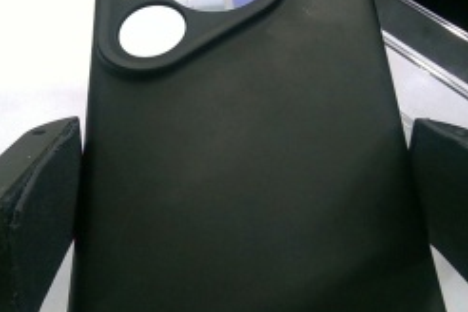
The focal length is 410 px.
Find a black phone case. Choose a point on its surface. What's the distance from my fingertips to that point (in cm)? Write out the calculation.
Where the fingertips would meet: at (238, 144), depth ≈ 11.2 cm
Black phone case: at (253, 259), depth ≈ 8.4 cm
Ahead = object depth - fingertip depth = 8.4 - 11.2 = -2.8 cm
Right of the fingertips ≈ 0.1 cm
Down from the fingertips ≈ 2.3 cm
Straight-line distance = sqrt(ahead^2 + right^2 + down^2) = sqrt((-2.8)^2 + 0.1^2 + 2.3^2) = 3.6 cm
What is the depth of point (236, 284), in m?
0.082
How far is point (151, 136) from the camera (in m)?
0.093
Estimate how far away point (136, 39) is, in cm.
29.8
